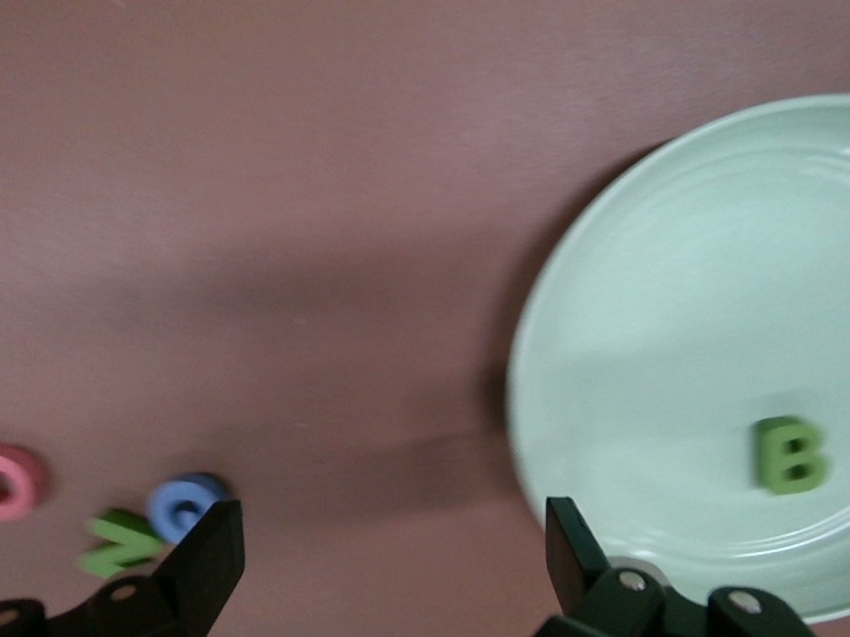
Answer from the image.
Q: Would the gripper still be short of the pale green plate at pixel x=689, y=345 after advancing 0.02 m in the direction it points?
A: Yes
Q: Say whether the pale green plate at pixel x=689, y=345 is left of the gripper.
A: No
